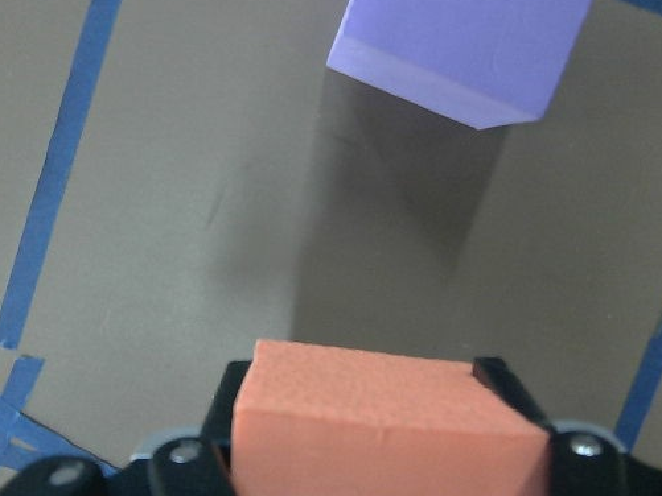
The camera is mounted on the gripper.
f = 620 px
Query: camera to the orange block seen at (385, 447) longer than camera to the purple block seen at (472, 9)?
Result: No.
Query: Which is more close to camera, the spot at (430, 20) or the spot at (131, 323)? Answer in a sentence.
Result: Looking at the spot at (430, 20) and the spot at (131, 323), what sits nearer the lens is the spot at (430, 20).
Query: Along the viewing direction, how far away is the spot at (426, 120), in inches? Answer in a sentence.
Result: The spot at (426, 120) has a depth from the camera of 9 inches.
Query: Say the depth of the spot at (280, 77). Give it in inches. Answer in a sentence.
Result: The camera is separated from the spot at (280, 77) by 9 inches.
Query: Is the spot at (621, 351) less than 20 inches from the camera?
Result: Yes.
